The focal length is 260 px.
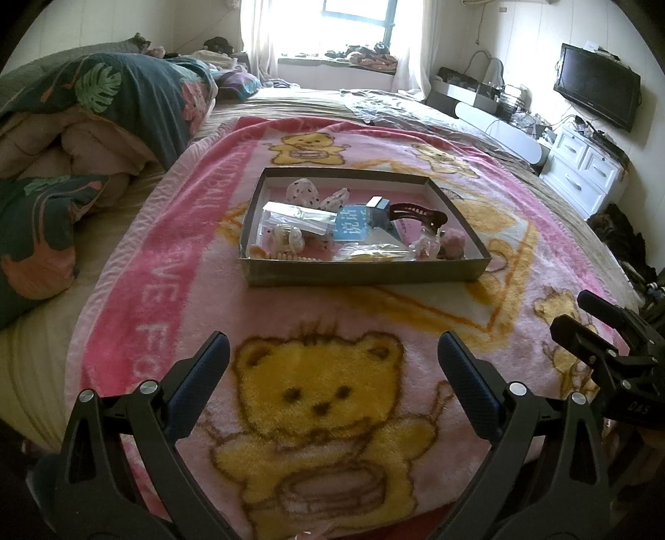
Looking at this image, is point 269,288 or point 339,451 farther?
point 269,288

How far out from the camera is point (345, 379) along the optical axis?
7.87 inches

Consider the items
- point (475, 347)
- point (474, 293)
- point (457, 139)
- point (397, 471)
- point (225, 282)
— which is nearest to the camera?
point (397, 471)

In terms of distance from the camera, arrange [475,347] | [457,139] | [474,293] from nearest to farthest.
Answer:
1. [475,347]
2. [474,293]
3. [457,139]

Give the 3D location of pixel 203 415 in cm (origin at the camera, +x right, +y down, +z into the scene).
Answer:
(-10.4, 12.2, 16.2)

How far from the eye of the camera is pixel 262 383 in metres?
0.189

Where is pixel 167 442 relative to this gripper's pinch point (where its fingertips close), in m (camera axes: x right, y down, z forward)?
(-0.043, 0.012, -0.086)

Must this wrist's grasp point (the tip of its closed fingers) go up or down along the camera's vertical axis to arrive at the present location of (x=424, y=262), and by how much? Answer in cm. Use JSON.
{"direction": "up", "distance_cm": 3.7}

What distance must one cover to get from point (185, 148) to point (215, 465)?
1.800 feet

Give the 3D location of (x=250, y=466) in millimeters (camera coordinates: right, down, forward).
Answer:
(-62, 152, 141)

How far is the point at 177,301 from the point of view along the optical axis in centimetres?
23.9

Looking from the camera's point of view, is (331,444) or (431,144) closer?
(331,444)

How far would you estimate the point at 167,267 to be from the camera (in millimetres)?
272

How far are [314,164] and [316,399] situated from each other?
1.467 ft

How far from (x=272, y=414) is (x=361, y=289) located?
159 millimetres

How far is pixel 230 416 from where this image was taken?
6.52 inches

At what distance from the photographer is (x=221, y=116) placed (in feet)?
2.656

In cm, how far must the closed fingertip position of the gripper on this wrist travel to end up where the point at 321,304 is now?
12.7

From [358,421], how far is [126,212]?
50.7cm

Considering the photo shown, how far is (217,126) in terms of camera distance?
0.705 m

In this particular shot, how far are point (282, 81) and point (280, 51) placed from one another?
1.850 feet

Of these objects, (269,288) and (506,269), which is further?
(506,269)

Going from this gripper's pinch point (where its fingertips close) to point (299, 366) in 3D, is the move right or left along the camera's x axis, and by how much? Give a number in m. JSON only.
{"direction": "left", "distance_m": 0.027}

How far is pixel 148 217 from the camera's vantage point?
1.082 ft

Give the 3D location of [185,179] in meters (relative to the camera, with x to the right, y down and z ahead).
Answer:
(-0.283, -0.165, 0.418)

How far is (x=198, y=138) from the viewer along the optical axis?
0.614 metres

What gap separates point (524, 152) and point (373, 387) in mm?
2034
